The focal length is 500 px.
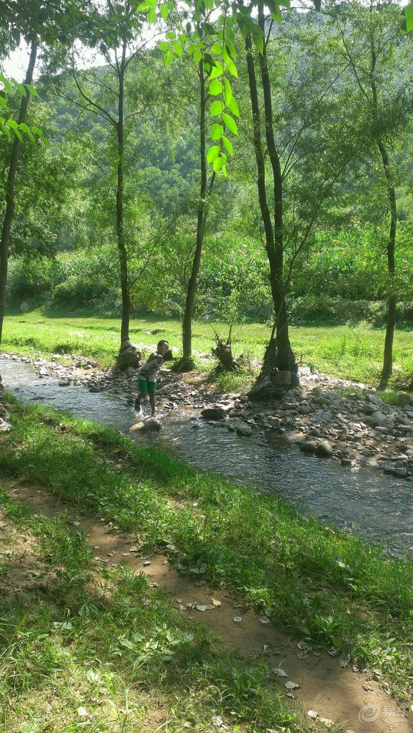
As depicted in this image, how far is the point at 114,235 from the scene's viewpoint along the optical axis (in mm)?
15305

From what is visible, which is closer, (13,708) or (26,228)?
(13,708)

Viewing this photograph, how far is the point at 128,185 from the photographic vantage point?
48.2 feet

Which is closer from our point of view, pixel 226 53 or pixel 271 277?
pixel 226 53

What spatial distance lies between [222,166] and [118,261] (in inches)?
519

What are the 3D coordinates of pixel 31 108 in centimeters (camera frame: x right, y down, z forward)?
(-368, -543, 1062)

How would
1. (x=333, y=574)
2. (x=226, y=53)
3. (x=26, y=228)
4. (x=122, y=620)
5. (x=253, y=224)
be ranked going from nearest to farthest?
(x=226, y=53) < (x=122, y=620) < (x=333, y=574) < (x=26, y=228) < (x=253, y=224)

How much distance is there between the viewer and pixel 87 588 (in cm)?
391

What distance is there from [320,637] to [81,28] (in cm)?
536

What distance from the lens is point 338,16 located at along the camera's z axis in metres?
11.3

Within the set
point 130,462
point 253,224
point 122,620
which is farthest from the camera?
point 253,224

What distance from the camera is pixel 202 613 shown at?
12.9ft

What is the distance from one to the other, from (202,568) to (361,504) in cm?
309

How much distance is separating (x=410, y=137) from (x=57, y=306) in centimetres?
2361

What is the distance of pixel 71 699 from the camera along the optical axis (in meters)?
2.73

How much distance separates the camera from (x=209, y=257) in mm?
15812

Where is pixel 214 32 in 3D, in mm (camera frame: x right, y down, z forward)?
(40, -1654, 2498)

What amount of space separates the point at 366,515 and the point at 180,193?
10.7 meters

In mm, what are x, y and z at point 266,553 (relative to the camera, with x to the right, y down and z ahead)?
(573, 1789, 4832)

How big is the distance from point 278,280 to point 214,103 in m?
9.89

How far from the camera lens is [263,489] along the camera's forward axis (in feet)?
23.7

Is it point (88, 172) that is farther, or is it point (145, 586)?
point (88, 172)

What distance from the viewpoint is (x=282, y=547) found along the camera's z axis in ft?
16.1
